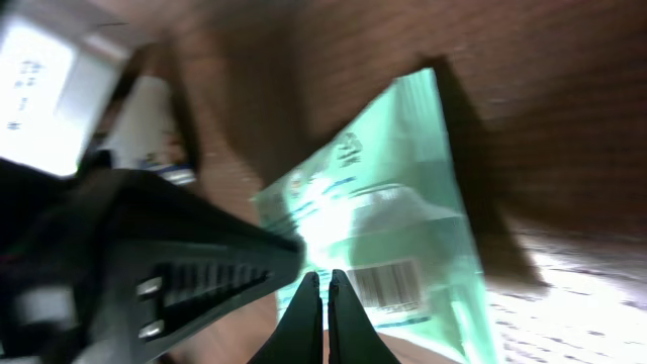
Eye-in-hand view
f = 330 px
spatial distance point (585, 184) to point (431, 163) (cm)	3.8
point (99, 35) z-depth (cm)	8.9
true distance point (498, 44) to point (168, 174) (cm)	22.1
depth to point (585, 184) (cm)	8.0
